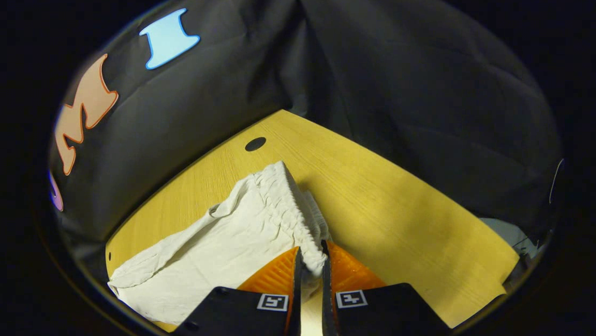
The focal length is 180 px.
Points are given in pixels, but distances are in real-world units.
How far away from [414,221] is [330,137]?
0.246 meters

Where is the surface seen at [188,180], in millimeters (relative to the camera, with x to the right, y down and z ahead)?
(-307, 37, 408)

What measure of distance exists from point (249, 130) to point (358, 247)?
458 mm

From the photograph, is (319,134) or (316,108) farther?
(316,108)

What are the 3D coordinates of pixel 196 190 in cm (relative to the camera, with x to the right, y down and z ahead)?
(-24.2, 5.8, 35.6)

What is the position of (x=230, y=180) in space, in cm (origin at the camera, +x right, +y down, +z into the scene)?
(-13.9, 2.9, 33.6)

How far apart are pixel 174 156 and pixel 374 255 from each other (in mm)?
564

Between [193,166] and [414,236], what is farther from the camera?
[193,166]

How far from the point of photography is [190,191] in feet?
1.193

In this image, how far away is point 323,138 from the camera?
35.2 centimetres

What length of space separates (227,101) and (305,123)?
23.8cm

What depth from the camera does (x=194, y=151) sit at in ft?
1.537

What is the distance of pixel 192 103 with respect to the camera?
37.4 centimetres

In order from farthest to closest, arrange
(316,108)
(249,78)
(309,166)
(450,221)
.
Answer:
(316,108) > (249,78) > (309,166) > (450,221)

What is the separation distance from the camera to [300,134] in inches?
15.35

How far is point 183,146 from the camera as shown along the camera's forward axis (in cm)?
43.3

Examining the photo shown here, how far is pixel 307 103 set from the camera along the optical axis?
0.567 meters

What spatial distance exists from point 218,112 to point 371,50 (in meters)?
0.497

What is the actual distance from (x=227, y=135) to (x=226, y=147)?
0.059 metres

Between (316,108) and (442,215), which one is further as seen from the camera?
(316,108)

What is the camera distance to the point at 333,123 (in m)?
0.644

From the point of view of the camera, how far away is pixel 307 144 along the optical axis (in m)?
0.352

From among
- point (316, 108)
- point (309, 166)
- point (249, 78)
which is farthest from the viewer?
point (316, 108)
